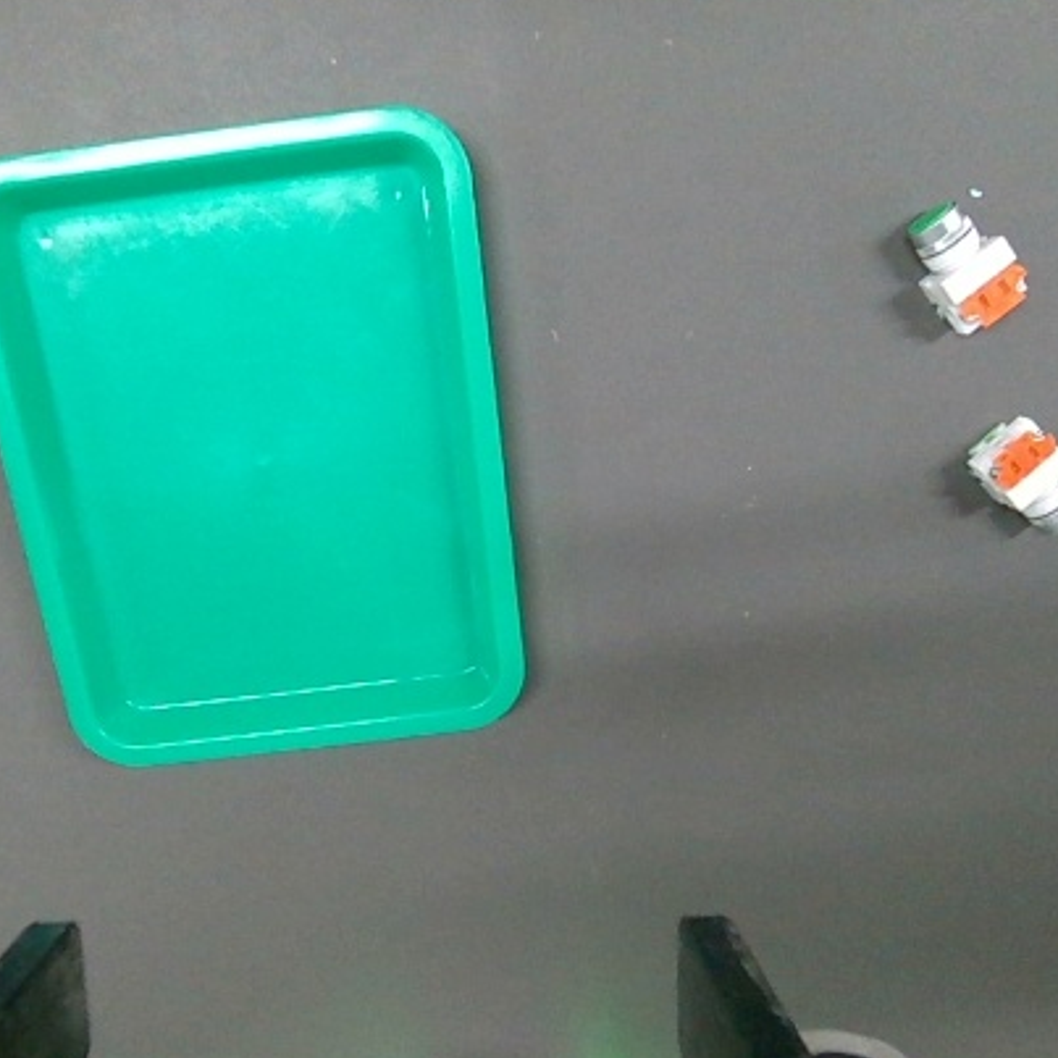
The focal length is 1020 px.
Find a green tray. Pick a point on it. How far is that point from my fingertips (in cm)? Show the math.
Where the fingertips would meet: at (385, 986), depth: about 16.4 cm
Green tray: at (242, 437), depth: about 56.3 cm
Forward = object depth - fingertip depth = 56.3 - 16.4 = 39.9 cm
Right of the fingertips: about -10.4 cm
Down from the fingertips: about -15.3 cm
Straight-line distance = sqrt(forward^2 + right^2 + down^2) = sqrt(39.9^2 + (-10.4)^2 + (-15.3)^2) = 44.0 cm
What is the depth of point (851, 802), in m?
0.64
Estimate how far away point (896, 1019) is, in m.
0.69
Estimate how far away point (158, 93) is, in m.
0.51
